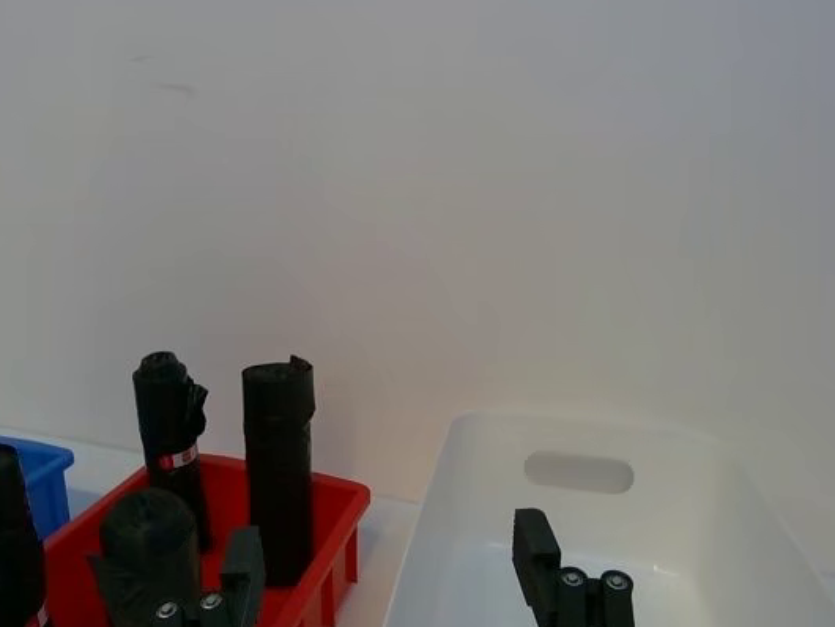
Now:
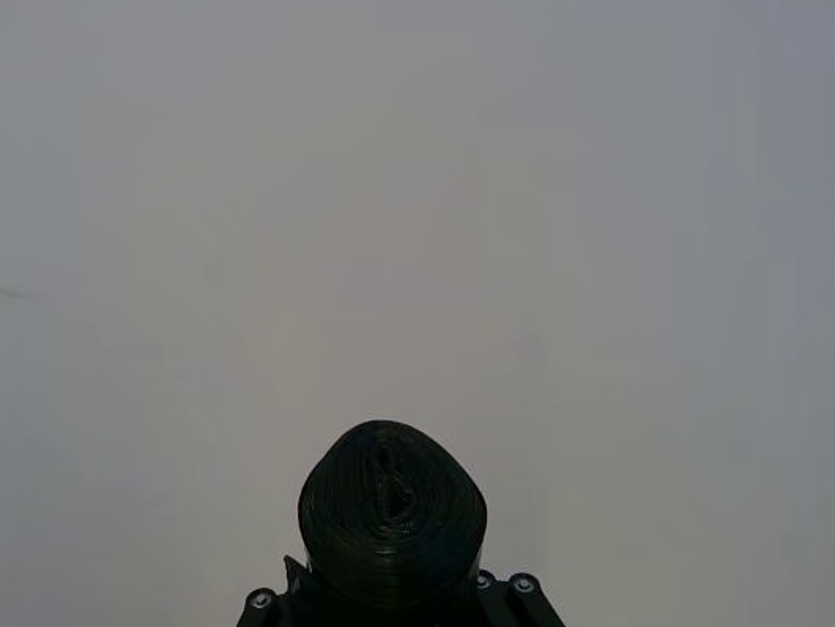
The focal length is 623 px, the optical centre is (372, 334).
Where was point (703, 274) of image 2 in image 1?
[674, 24]
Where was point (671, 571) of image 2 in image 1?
[653, 256]
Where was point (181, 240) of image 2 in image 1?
[303, 34]
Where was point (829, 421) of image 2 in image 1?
[763, 127]
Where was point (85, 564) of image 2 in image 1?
[225, 297]
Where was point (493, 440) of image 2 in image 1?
[525, 165]
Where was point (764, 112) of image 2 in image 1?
out of view
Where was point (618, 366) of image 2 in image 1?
[614, 100]
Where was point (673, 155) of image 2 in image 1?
out of view
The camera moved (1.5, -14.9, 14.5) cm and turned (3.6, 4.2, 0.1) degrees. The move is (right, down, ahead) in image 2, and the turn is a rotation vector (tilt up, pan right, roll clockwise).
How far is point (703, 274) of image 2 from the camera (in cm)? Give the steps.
Same point in image 1: (674, 24)
Lens distortion: small
Corrected for the turn = (674, 24) rotated by (-3.6, -4.2, -0.1) degrees = (612, 80)
Parallax in y = 80 − 274 = -194 px
Pixels from centre = 80 − 334 = -254 px
Depth = (focal length × move down − pixels from centre × move ahead) ÷ parallax = (623 × (-14.9) − (-254) × 14.5) ÷ (-194) = (-9282.7 − (-3683)) ÷ (-194) = -5599.7 ÷ (-194) = 28.9 cm
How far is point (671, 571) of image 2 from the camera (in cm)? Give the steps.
Same point in image 1: (653, 256)
Lens distortion: small
Corrected for the turn = (653, 256) rotated by (-3.6, -4.2, -0.1) degrees = (598, 297)
Parallax in y = 297 − 571 = -274 px
Pixels from centre = 297 − 334 = -37 px
Depth = (focal length × move down − pixels from centre × move ahead) ÷ parallax = (623 × (-14.9) − (-37) × 14.5) ÷ (-274) = (-9282.7 − (-536.5)) ÷ (-274) = -8746.2 ÷ (-274) = 31.9 cm
